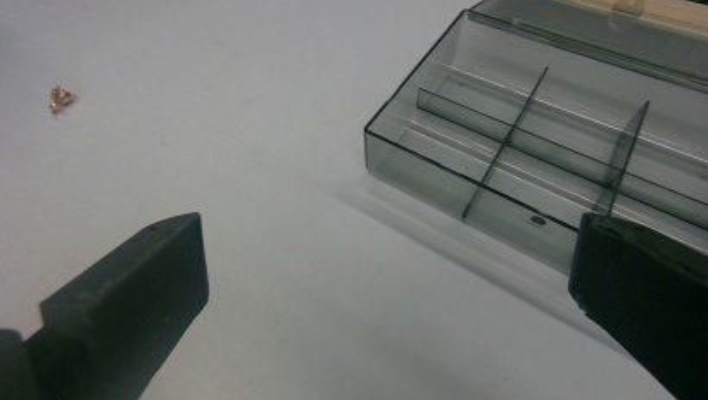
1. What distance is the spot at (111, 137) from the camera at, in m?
It's about 0.252 m away.
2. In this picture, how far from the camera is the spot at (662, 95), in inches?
Somewhere near 8.6 in.
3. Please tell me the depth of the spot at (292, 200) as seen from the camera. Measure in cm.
It's 21.9 cm away.
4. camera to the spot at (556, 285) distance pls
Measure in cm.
Depth: 18.7 cm.
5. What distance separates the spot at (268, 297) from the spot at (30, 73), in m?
roughly 0.278 m
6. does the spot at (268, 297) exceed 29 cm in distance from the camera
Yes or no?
No
